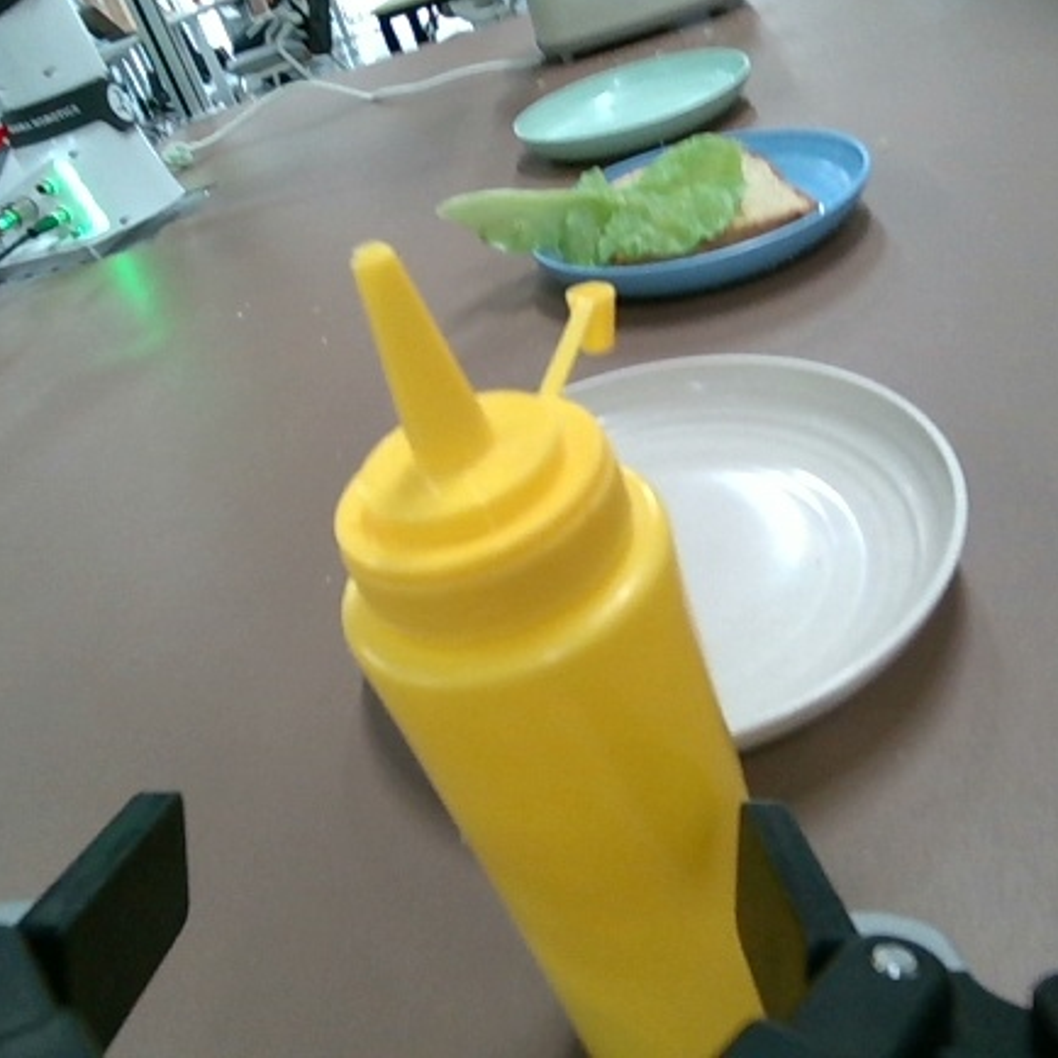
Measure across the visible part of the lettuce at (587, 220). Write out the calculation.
True size ≈ 14.4 cm
Edge pixels: (491, 245), (742, 182)
Apparent size = √((742 − 491)² + (245 − 182)²) = 259 px
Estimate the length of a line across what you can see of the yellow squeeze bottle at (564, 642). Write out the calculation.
True size ≈ 4.0 cm
Edge pixels: (379, 693), (685, 610)
Apparent size = √((685 − 379)² + (693 − 610)²) = 317 px
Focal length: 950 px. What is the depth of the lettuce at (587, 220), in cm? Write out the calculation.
Depth = focal length × true size / apparent size = 950 × 14.4 / 259 = 52.8 cm
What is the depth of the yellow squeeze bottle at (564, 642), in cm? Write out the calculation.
Depth = focal length × true size / apparent size = 950 × 4.0 / 317 = 12.0 cm
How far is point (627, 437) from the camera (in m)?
0.383
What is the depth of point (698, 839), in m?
0.136
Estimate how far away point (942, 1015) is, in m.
0.097
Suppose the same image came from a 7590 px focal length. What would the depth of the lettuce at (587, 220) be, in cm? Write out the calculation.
Depth = focal length × true size / apparent size = 7590 × 14.4 / 259 = 422.0 cm
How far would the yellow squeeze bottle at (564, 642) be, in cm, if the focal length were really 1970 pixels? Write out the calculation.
Depth = focal length × true size / apparent size = 1970 × 4.0 / 317 = 24.9 cm
